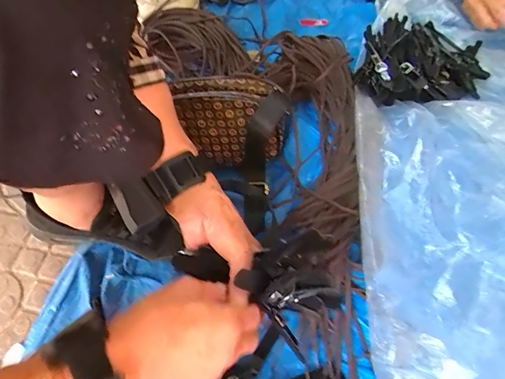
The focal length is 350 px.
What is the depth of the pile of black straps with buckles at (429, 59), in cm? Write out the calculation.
Edge pixels: (354, 83), (489, 73)
Physical size ≈ 23.5 cm
Size in the image = √((489 - 354)² + (83 - 73)²) = 135 px
Distance = focal length · physical size / size in the image = 350 · 23.5 / 135 = 60.9 cm
